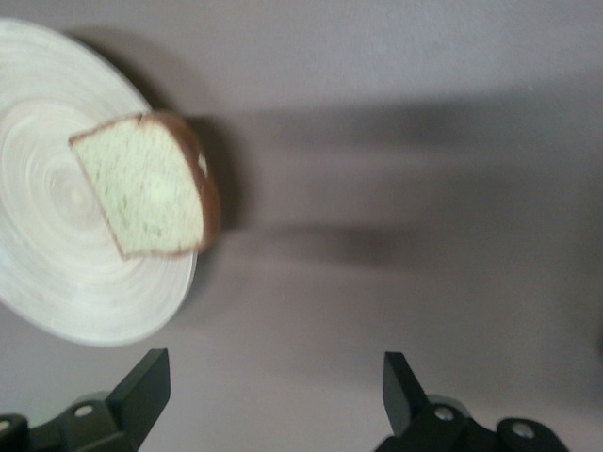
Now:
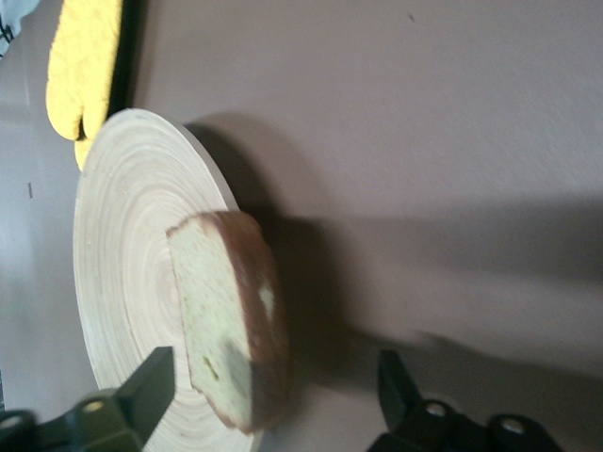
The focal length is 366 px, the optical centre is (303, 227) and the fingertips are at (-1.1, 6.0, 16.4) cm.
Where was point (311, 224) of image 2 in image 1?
[202, 120]
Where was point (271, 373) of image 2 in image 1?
[212, 208]
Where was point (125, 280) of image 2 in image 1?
[4, 197]
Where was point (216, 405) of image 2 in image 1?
[163, 250]
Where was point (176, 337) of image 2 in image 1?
[87, 233]
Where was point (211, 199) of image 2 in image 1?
[119, 105]
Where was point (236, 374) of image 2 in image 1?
[186, 216]
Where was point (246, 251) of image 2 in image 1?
[183, 136]
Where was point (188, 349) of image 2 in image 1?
[116, 230]
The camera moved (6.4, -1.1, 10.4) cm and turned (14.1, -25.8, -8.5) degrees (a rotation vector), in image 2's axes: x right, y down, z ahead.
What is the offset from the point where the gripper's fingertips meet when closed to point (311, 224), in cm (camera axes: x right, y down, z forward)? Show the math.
Match in image 1: (202, 120)
Lens distortion: small
With the camera's turn undone = (202, 120) rotated by (-14.1, 25.8, 8.5) degrees = (380, 214)
Shift in x = 380 - 311 = 69 px
Pixels from centre = 380 - 303 = 77 px
Depth = (focal length * move right - pixels from centre * move ahead) / shift = (366 * 6.4 - 77 * 10.4) / 69 = (2342.4 - 800.8) / 69 = 1541.6 / 69 = 22.3 cm
Right of the camera = (x - centre x) * depth / focal length = (311 - 303) * 22.3 / 366 = 0.5 cm
Down from the camera = (y - centre y) * depth / focal length = (224 - 227) * 22.3 / 366 = -0.2 cm
From the fingertips = (right, down, depth) - fingertips = (0.5, -0.2, 22.3) - (-1.1, 6.0, 16.4) = (1.6, -6.2, 5.9) cm
Between the fingers? no
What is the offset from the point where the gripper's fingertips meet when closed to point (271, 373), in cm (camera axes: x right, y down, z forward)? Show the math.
Match in image 1: (212, 208)
Lens distortion: small
With the camera's turn undone = (212, 208) rotated by (-14.1, 25.8, 8.5) degrees = (377, 299)
Shift in x = 377 - 271 = 106 px
Pixels from centre = 377 - 303 = 74 px
Depth = (focal length * move right - pixels from centre * move ahead) / shift = (366 * 6.4 - 74 * 10.4) / 106 = (2342.4 - 769.6) / 106 = 1572.8 / 106 = 14.8 cm
Right of the camera = (x - centre x) * depth / focal length = (271 - 303) * 14.8 / 366 = -1.3 cm
Down from the camera = (y - centre y) * depth / focal length = (373 - 227) * 14.8 / 366 = 5.9 cm
From the fingertips = (right, down, depth) - fingertips = (-1.3, 5.9, 14.8) - (-1.1, 6.0, 16.4) = (-0.2, -0.1, -1.6) cm
Between the fingers? yes
